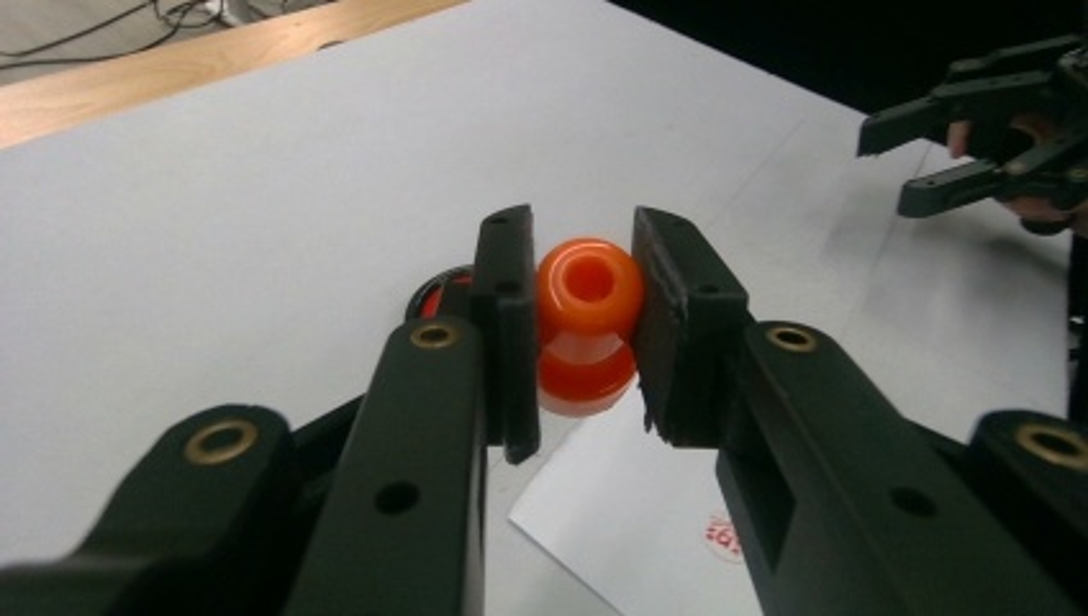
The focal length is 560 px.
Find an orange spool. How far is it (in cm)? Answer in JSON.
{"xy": [586, 275], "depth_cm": 10.4}
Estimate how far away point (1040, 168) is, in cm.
26.1
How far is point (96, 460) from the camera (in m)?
0.19
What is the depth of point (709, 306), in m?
0.08
